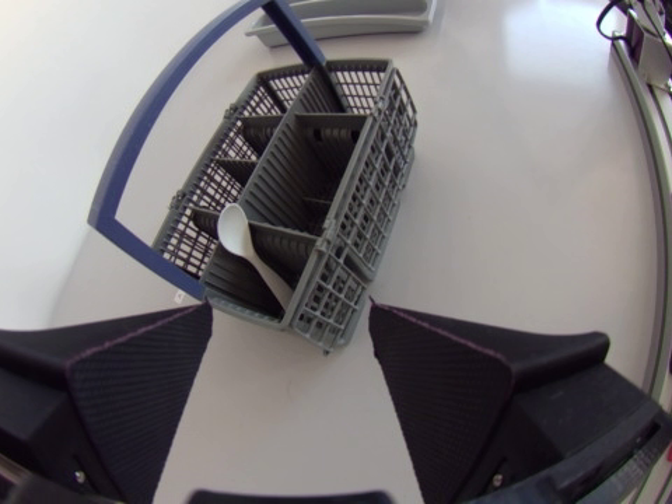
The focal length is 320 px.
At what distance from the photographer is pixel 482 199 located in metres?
0.275

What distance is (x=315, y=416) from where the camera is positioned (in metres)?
0.251

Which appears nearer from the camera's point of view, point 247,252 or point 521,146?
point 247,252

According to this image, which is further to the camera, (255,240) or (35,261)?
(35,261)

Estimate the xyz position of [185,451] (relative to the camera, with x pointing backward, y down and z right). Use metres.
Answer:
(-0.271, 0.225, -0.154)

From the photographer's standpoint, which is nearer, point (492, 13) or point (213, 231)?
point (213, 231)

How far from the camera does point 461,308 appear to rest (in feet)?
0.813

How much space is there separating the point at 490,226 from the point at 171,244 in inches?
10.99

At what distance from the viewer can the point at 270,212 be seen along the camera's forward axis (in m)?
0.244

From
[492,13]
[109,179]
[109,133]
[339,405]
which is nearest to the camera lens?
[109,179]

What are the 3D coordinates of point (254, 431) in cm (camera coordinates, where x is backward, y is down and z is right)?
(-26.1, 17.3, -7.1)

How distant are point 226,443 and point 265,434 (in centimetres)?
4.8

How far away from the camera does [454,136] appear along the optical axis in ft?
1.019

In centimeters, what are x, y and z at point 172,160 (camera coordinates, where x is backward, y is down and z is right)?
(-48.9, -16.1, -28.5)

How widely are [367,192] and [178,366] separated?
17.1 cm

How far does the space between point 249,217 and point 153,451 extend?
0.184 m

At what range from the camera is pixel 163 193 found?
45.9cm

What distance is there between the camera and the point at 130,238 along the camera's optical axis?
0.453 feet

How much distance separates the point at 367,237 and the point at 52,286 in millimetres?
668

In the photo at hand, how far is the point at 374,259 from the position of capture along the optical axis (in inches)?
10.00

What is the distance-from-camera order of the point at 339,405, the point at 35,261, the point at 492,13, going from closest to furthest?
the point at 339,405 → the point at 492,13 → the point at 35,261

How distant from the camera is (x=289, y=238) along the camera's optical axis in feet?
0.677

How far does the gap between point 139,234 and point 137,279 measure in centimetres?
8.7
